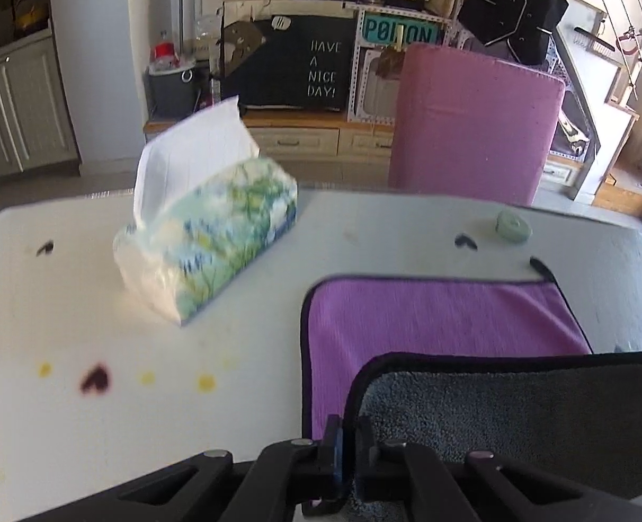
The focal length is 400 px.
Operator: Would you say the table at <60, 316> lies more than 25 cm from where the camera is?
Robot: yes
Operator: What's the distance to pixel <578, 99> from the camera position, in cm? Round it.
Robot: 165 cm.
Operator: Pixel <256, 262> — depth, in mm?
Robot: The camera is 399 mm from pixel <256, 262>.
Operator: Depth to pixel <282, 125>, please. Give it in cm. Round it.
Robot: Maybe 186 cm.
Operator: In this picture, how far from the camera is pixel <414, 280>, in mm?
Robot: Looks like 386 mm.
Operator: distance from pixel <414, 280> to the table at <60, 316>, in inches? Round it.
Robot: Just about 14 in.
